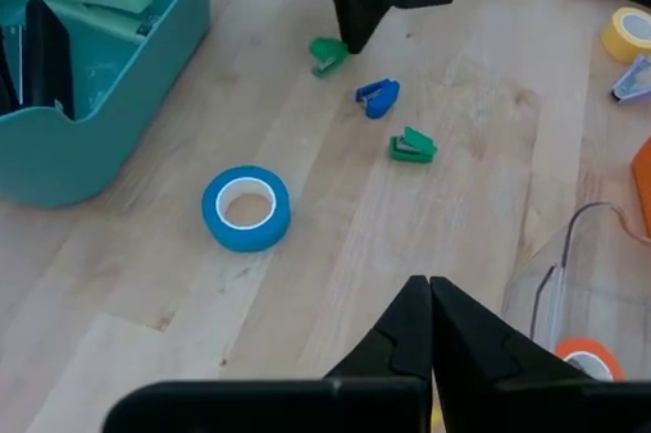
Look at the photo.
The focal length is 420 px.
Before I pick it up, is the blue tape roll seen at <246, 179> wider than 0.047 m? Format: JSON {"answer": true}
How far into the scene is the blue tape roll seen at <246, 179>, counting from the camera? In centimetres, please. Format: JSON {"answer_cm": 31.0}
